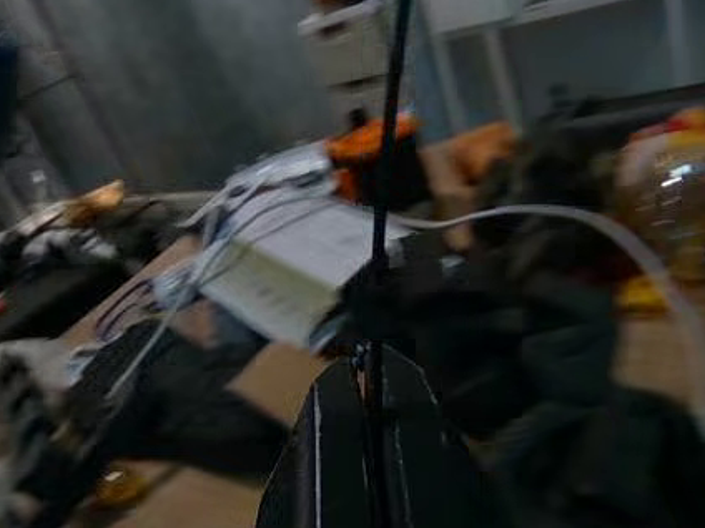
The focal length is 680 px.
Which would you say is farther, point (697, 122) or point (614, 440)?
point (697, 122)

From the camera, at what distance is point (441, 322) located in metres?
0.297

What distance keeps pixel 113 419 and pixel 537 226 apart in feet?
0.896

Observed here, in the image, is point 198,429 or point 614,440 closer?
point 614,440

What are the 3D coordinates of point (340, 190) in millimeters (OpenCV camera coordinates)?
(-11, -58, 529)

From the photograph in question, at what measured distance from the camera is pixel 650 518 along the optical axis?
0.197 m

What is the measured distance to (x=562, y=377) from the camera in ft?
0.762

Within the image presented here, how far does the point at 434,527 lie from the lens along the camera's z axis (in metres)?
0.068

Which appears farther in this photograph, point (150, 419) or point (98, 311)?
point (98, 311)

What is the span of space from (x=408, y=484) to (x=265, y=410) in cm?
27.5

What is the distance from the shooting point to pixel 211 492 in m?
0.382

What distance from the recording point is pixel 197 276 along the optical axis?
1.529ft

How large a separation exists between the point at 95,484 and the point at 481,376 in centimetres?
25.3

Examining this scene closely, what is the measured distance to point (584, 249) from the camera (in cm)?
35.7

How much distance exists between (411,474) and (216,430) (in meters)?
0.320

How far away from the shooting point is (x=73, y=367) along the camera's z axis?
0.513 meters

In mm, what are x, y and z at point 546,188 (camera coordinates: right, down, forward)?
(107, -42, 382)
